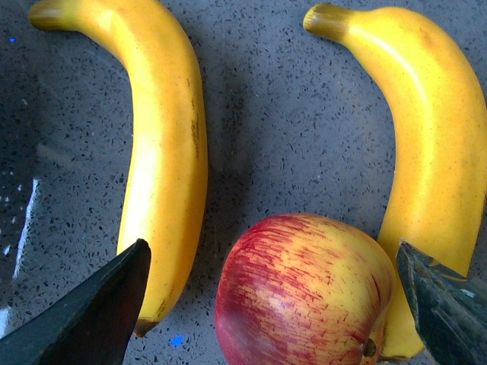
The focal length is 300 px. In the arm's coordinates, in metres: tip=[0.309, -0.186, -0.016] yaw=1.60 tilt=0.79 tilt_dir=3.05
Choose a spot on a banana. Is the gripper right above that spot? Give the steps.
Banana: pixel (164, 201)
Spot straight below the gripper: (268, 250)
Offset right in the image: about -0.039 m
Offset up in the image: about 0.020 m
Image right, in the arm's axes = (cos(yaw), sin(yaw)) = (cos(1.60), sin(1.60)) = (-0.029, 1.000)
Image up, in the arm's axes = (-sin(yaw), cos(yaw)) = (-1.000, -0.029)
Move = offset right * image right + offset up * image up = -0.039 * (-0.029, 1.000) + 0.020 * (-1.000, -0.029) = (-0.019, -0.040) m
Target = tip + move = (0.309, -0.186) + (-0.019, -0.040) = (0.290, -0.226) m
Length of the move = sqrt((-0.019)^2 + (-0.040)^2) = 0.044 m
Lined up (within 0.02 m)? 0.044 >= 0.02, so no
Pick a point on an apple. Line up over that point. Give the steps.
Apple: pixel (307, 283)
Spot straight below the gripper: (268, 250)
Offset right in the image: about 0.011 m
Offset up in the image: about -0.010 m
Image right, in the arm's axes = (cos(yaw), sin(yaw)) = (cos(1.60), sin(1.60)) = (-0.029, 1.000)
Image up, in the arm's axes = (-sin(yaw), cos(yaw)) = (-1.000, -0.029)
Move = offset right * image right + offset up * image up = 0.011 * (-0.029, 1.000) + (-0.010) * (-1.000, -0.029) = (0.010, 0.011) m
Target = tip + move = (0.309, -0.186) + (0.010, 0.011) = (0.319, -0.175) m
Length of the move = sqrt(0.010^2 + 0.011^2) = 0.015 m
Lined up before moving (within 0.02 m)? 0.015 < 0.02, so yes
